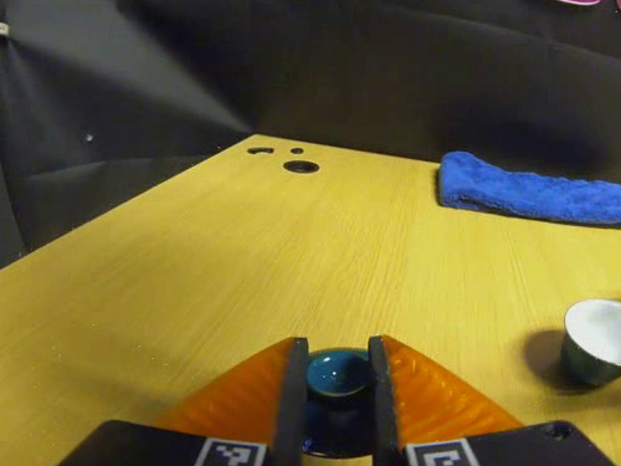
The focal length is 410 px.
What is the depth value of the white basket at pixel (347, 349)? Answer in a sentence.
I can't spot any white basket.
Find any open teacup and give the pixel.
(611, 336)
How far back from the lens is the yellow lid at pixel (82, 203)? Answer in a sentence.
I can't find the yellow lid in this picture.
